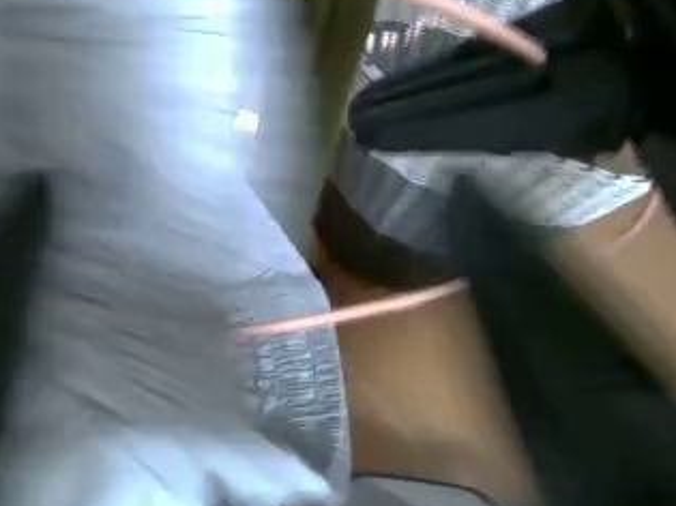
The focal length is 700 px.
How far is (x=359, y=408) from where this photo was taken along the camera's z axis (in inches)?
48.14

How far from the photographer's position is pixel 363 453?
1191mm

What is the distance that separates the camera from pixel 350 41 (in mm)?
674

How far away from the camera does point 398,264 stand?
4.117 feet

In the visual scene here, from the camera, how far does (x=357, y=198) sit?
1178mm

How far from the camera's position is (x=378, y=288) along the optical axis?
1.330 m

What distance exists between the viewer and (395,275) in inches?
50.83
